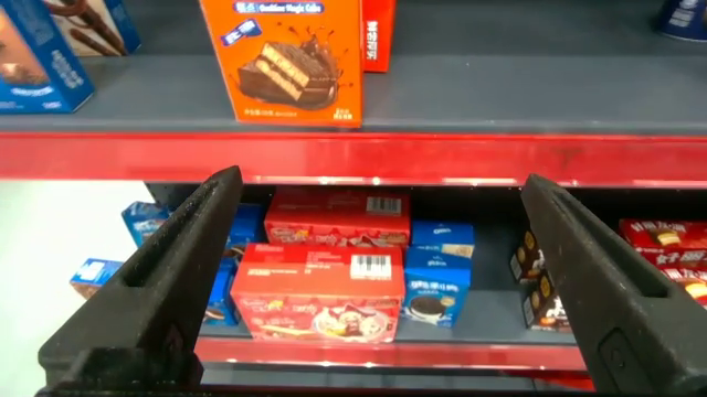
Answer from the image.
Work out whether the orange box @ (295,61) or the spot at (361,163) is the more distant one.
the spot at (361,163)
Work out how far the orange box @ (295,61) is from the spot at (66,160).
about 22.3 centimetres
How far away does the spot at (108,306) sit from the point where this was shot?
about 7.3 centimetres
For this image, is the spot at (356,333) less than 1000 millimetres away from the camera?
yes
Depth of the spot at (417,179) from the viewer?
about 30.2 centimetres
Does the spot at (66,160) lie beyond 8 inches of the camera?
yes
